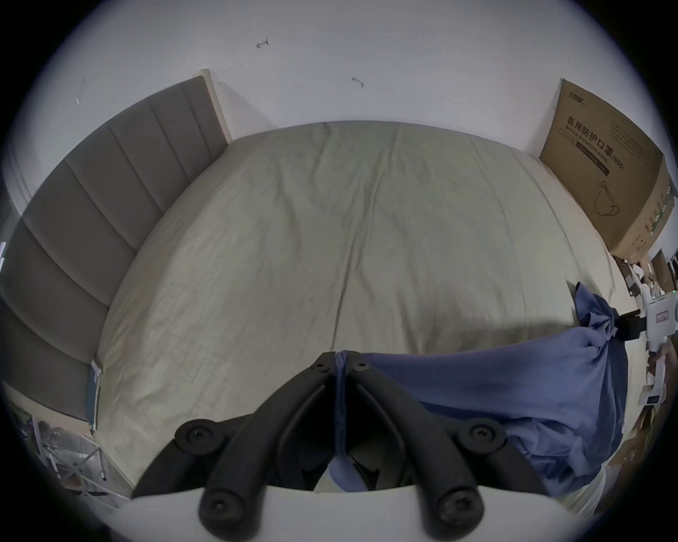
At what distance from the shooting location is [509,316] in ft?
0.675

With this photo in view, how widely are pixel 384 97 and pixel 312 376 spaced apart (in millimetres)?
869

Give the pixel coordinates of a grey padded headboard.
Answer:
(92, 239)

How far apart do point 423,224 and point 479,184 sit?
9.58 inches

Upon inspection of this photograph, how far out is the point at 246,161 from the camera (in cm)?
51.1

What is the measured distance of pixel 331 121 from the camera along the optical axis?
64.8 cm

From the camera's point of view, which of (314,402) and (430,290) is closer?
(314,402)

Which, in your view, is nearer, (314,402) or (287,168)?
(314,402)

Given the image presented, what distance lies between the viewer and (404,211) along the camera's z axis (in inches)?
12.59

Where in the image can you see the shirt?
(495, 396)

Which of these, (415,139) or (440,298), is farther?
(415,139)

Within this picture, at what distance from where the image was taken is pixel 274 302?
9.76 inches

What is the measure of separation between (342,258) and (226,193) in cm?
35.1

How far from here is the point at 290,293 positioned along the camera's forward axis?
0.253m

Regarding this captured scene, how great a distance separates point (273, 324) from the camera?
0.232m

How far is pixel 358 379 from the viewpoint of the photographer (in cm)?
8.2

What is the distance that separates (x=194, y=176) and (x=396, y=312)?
2.481ft

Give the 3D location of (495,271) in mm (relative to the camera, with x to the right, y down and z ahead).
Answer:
(236, -1, 245)

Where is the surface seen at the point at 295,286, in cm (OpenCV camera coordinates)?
(-5.8, 1.9, 25.8)
